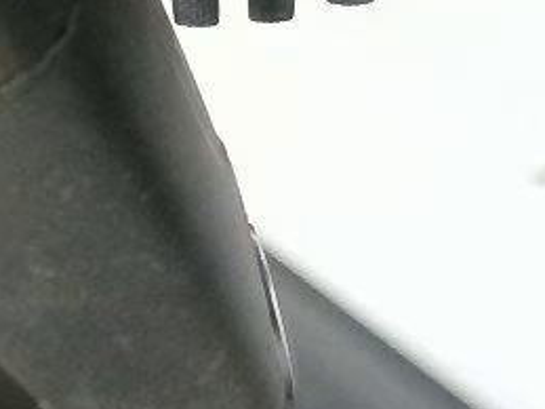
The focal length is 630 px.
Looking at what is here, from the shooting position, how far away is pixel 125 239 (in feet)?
0.226

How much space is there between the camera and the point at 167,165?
6.8cm

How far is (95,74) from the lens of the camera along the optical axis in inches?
2.25

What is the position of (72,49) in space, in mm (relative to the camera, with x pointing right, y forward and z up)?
(-18, 55, 14)

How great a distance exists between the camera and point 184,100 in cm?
7.1

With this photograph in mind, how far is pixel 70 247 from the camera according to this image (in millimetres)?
67

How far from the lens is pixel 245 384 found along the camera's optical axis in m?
0.094

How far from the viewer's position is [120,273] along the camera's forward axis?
0.072 meters

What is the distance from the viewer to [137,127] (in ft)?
0.208

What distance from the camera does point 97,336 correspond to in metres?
0.078

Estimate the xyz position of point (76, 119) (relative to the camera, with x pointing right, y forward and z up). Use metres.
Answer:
(-0.018, 0.058, 0.008)
